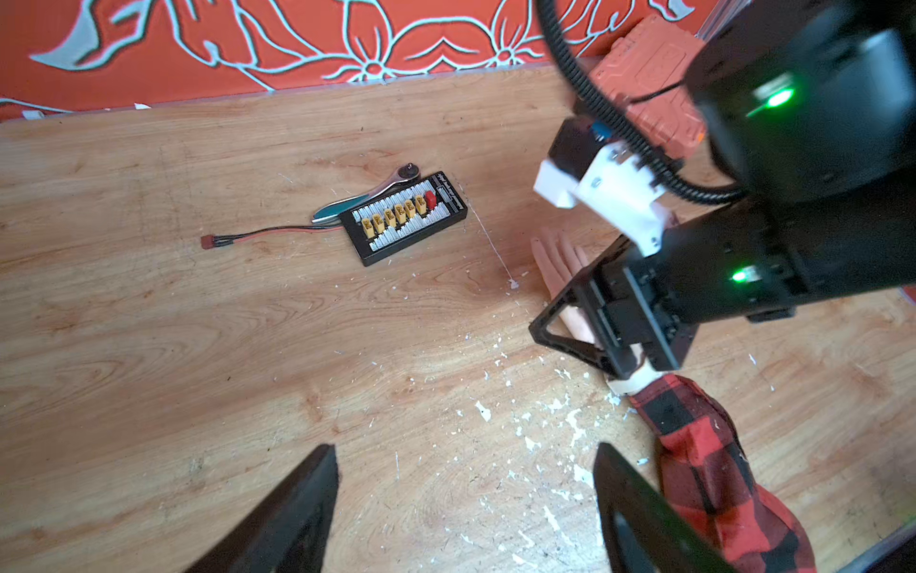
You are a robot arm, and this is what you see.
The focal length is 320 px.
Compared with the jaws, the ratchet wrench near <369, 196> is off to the left.
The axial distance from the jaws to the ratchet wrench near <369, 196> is 34.7 centimetres.
